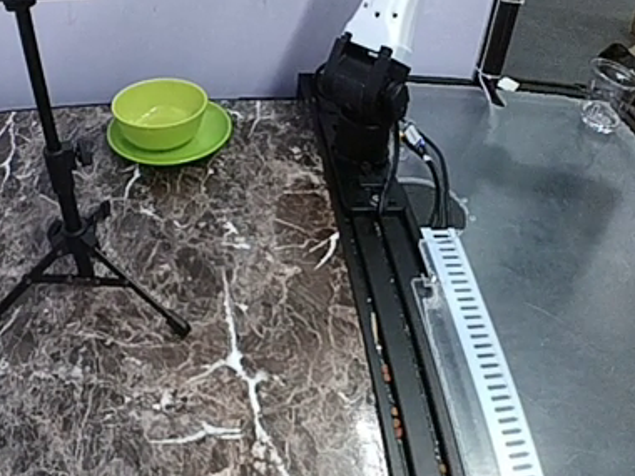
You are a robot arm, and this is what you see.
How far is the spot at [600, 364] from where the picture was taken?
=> approx. 49.8 centimeters
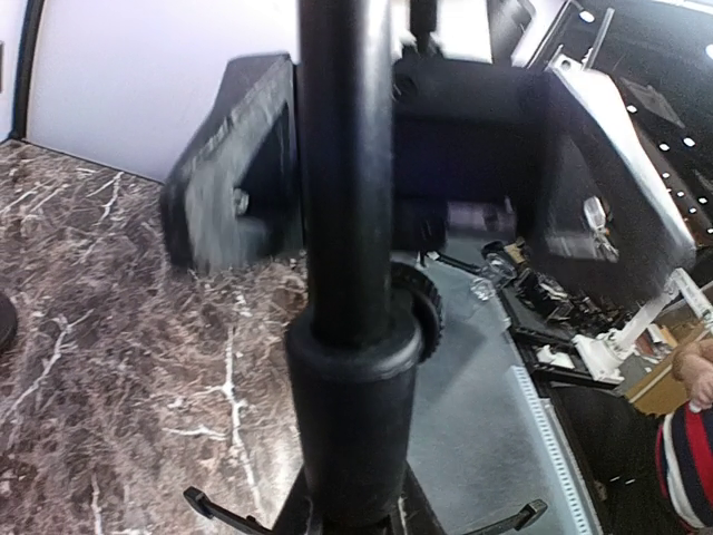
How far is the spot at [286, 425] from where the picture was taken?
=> approx. 43.8 centimeters
